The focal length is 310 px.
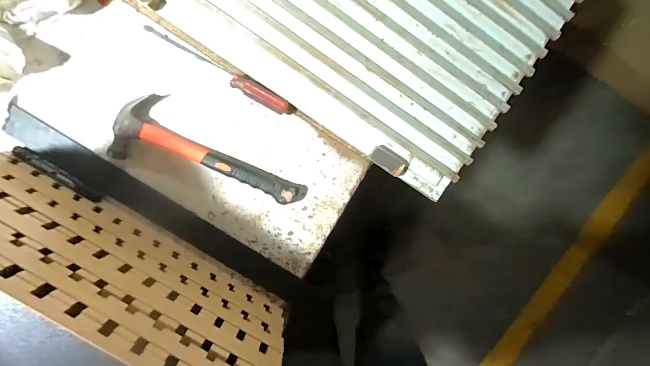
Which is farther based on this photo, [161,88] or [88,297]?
[161,88]

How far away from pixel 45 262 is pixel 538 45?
64.3cm

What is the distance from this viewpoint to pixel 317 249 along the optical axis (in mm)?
463

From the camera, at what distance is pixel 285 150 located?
1.481 ft

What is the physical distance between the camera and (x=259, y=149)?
0.45 meters

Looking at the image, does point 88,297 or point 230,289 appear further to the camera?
point 230,289

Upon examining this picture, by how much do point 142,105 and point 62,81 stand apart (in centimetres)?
12.0

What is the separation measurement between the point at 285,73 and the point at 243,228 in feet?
0.76

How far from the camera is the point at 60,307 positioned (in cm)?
25.3

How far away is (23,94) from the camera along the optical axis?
42.8 cm

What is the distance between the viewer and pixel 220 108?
44.8 cm

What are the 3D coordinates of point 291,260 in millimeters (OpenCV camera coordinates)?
(-50, 116, 462)

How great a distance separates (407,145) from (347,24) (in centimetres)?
18.5

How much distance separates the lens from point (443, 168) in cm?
44.0

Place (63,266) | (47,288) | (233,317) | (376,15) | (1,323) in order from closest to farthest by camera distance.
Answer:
(1,323) → (47,288) → (63,266) → (233,317) → (376,15)

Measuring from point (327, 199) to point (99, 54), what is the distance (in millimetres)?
382

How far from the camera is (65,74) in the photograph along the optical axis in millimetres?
430

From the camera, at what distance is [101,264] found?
0.33 meters

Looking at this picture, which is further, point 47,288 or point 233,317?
point 233,317

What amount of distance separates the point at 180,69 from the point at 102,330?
0.34 metres

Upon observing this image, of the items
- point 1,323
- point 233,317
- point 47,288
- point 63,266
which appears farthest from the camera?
point 233,317

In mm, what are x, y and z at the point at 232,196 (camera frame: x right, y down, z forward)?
(-137, 21, 456)

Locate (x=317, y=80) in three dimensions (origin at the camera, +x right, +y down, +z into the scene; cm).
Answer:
(-1.0, -14.3, 42.7)
